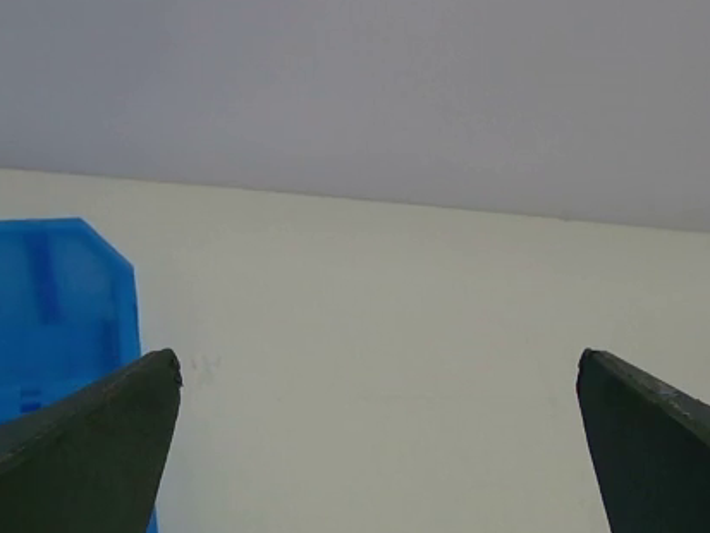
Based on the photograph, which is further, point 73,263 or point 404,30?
point 404,30

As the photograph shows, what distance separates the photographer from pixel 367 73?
2.084 feet

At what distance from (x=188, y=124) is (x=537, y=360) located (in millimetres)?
405

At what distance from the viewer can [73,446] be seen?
0.100 meters

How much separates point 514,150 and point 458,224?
0.334 feet

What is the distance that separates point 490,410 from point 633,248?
13.16 inches

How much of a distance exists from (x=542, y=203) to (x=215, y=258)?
38.5 cm

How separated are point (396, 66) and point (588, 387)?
536mm

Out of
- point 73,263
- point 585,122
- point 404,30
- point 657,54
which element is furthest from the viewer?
point 585,122

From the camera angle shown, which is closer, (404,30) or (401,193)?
(404,30)

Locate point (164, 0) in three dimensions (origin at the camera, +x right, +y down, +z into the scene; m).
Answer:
(-0.156, -0.217, 0.564)

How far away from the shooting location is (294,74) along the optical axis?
629 mm

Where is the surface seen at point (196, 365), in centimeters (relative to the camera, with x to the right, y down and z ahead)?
(-13.1, 8.2, 56.3)

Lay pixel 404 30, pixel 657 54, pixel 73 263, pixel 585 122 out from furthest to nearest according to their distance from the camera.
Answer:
pixel 585 122 > pixel 657 54 > pixel 404 30 > pixel 73 263

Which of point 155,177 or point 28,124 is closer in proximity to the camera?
point 28,124

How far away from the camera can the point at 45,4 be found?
55.6cm

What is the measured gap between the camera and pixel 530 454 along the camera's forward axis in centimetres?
56.9

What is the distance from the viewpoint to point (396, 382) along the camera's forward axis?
59.2 cm

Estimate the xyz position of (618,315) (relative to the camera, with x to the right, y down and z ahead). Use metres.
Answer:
(0.284, 0.053, 0.714)

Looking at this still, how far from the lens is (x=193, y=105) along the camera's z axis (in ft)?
2.100

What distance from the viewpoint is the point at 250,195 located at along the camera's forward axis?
2.359 feet

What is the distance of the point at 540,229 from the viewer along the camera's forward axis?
784 millimetres

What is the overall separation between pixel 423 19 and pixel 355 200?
0.217 metres
